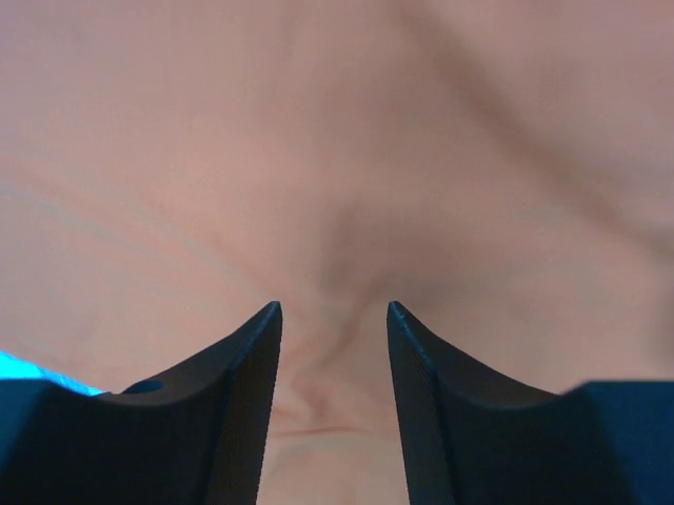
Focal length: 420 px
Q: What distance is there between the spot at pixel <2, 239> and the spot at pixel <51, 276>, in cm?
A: 3.7 cm
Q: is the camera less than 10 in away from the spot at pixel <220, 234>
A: yes
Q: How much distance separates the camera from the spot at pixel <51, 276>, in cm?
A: 24.2 cm
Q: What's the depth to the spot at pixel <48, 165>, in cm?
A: 21.2 cm
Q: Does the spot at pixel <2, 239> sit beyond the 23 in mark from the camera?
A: no
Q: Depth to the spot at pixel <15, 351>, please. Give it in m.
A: 0.281 m
